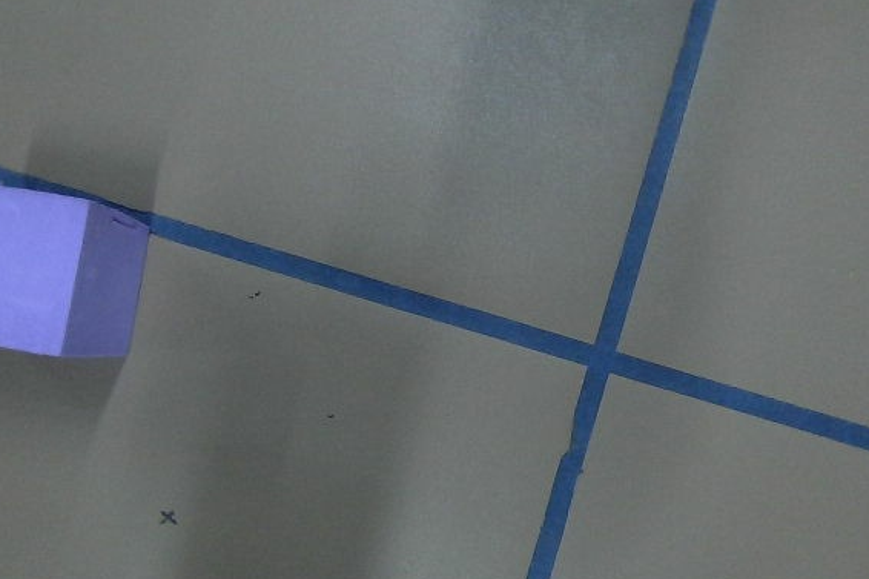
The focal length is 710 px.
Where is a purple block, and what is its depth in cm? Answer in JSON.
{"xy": [34, 271], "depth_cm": 26.7}
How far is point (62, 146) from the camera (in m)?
0.331
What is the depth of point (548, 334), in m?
0.325
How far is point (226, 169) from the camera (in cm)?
33.0
